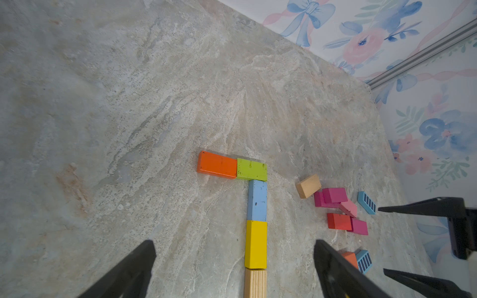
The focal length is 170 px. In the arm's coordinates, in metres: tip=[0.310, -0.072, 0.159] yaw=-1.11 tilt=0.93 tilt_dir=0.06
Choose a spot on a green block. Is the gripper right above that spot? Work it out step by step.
Green block: pixel (250, 170)
Going straight down, the gripper lands at: (181, 231)
Error right in the image ≈ 0.102 m
Error up in the image ≈ 0.086 m
Image right, in the arm's axes = (cos(yaw), sin(yaw)) = (cos(-1.11), sin(-1.11)) = (0.445, -0.896)
Image up, in the arm's axes = (-sin(yaw), cos(yaw)) = (0.896, 0.445)
Move = error right × image right + error up × image up = 0.102 × (0.445, -0.896) + 0.086 × (0.896, 0.445) = (0.122, -0.053) m
Target = tip + move = (0.310, -0.072) + (0.122, -0.053) = (0.432, -0.125) m
Distance to move = √(0.122² + (-0.053)²) = 0.133 m
Lined up (within 0.02 m)? 0.133 ≥ 0.02, so no
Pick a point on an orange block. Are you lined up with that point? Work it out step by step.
Orange block: pixel (214, 165)
Going straight down, the gripper lands at: (181, 231)
Error right in the image ≈ 0.036 m
Error up in the image ≈ 0.086 m
Image right, in the arm's axes = (cos(yaw), sin(yaw)) = (cos(-1.11), sin(-1.11)) = (0.445, -0.896)
Image up, in the arm's axes = (-sin(yaw), cos(yaw)) = (0.896, 0.445)
Move = error right × image right + error up × image up = 0.036 × (0.445, -0.896) + 0.086 × (0.896, 0.445) = (0.093, 0.006) m
Target = tip + move = (0.310, -0.072) + (0.093, 0.006) = (0.403, -0.066) m
Distance to move = √(0.093² + 0.006²) = 0.093 m
Lined up (within 0.02 m)? 0.093 ≥ 0.02, so no
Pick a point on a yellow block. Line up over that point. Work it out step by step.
Yellow block: pixel (256, 238)
Going straight down, the gripper lands at: (181, 231)
Error right in the image ≈ 0.108 m
Error up in the image ≈ -0.011 m
Image right, in the arm's axes = (cos(yaw), sin(yaw)) = (cos(-1.11), sin(-1.11)) = (0.445, -0.896)
Image up, in the arm's axes = (-sin(yaw), cos(yaw)) = (0.896, 0.445)
Move = error right × image right + error up × image up = 0.108 × (0.445, -0.896) + (-0.011) × (0.896, 0.445) = (0.038, -0.102) m
Target = tip + move = (0.310, -0.072) + (0.038, -0.102) = (0.348, -0.174) m
Distance to move = √(0.038² + (-0.102)²) = 0.109 m
Already lined up (within 0.02 m)? 0.109 ≥ 0.02, so no
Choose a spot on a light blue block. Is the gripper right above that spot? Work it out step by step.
Light blue block: pixel (257, 186)
Going straight down, the gripper lands at: (181, 231)
Error right in the image ≈ 0.114 m
Error up in the image ≈ 0.061 m
Image right, in the arm's axes = (cos(yaw), sin(yaw)) = (cos(-1.11), sin(-1.11)) = (0.445, -0.896)
Image up, in the arm's axes = (-sin(yaw), cos(yaw)) = (0.896, 0.445)
Move = error right × image right + error up × image up = 0.114 × (0.445, -0.896) + 0.061 × (0.896, 0.445) = (0.105, -0.075) m
Target = tip + move = (0.310, -0.072) + (0.105, -0.075) = (0.415, -0.147) m
Distance to move = √(0.105² + (-0.075)²) = 0.129 m
Lined up (within 0.02 m)? 0.129 ≥ 0.02, so no
